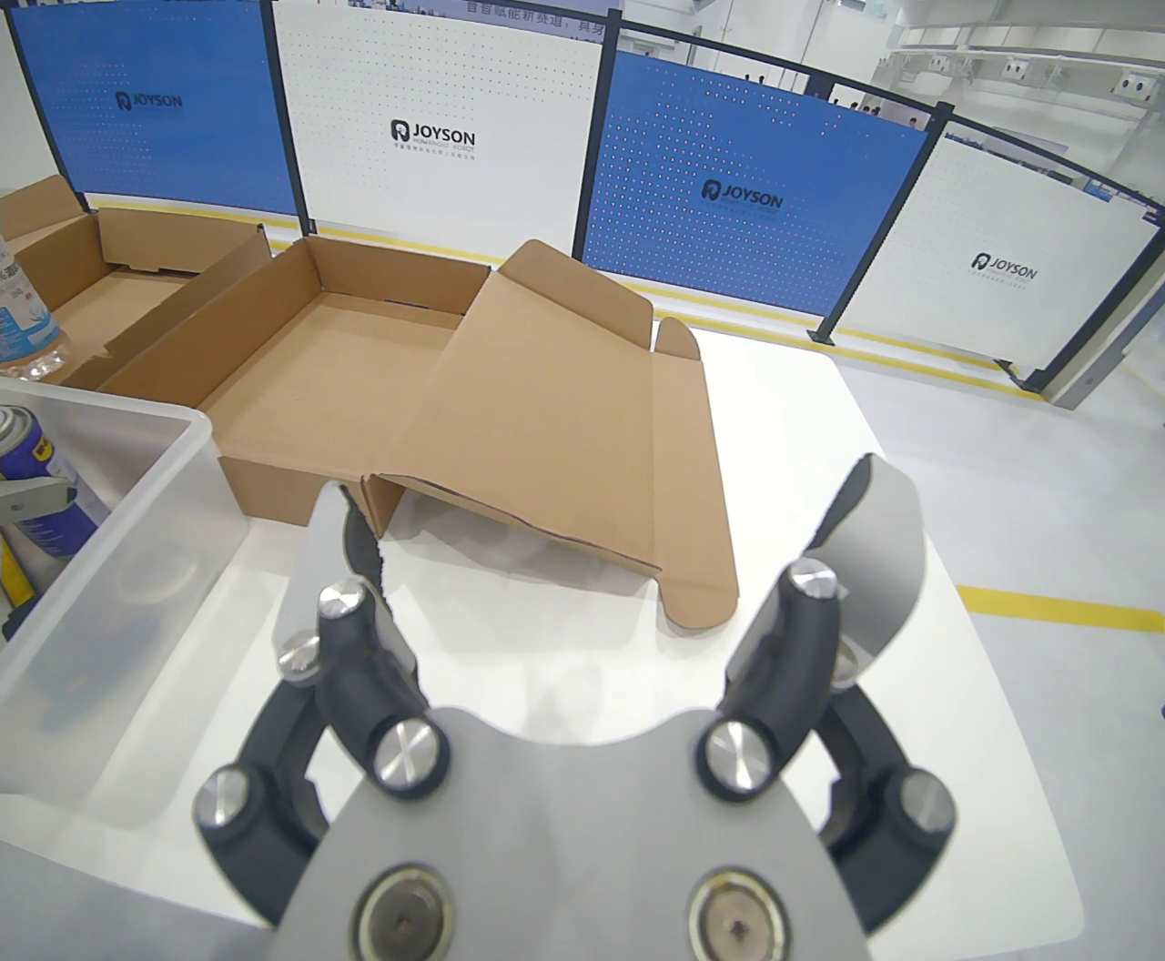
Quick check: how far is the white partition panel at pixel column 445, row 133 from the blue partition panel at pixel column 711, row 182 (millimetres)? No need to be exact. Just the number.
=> 1294
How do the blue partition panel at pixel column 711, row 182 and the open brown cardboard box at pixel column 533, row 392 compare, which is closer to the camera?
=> open brown cardboard box
